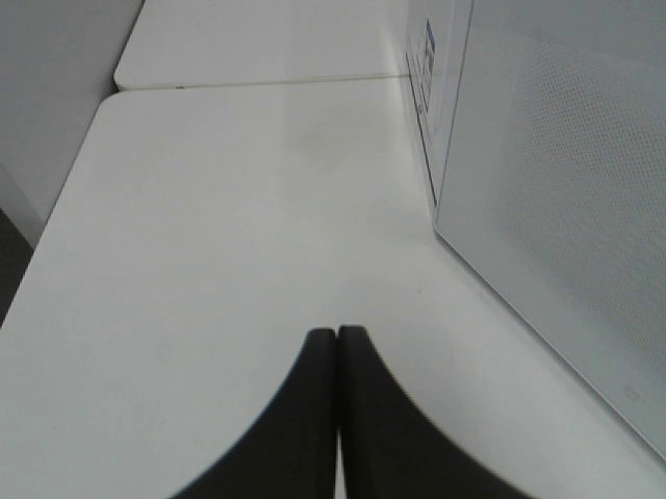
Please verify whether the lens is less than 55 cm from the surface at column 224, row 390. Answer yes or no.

Yes.

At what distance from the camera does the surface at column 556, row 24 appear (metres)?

Around 0.251 m.

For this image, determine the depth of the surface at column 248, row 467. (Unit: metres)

Around 0.068 m.

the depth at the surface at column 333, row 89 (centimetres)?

Around 60.3 cm.

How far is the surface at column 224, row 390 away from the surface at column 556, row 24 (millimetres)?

Around 307 mm.

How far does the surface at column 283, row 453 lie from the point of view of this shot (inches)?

Around 2.8 in.

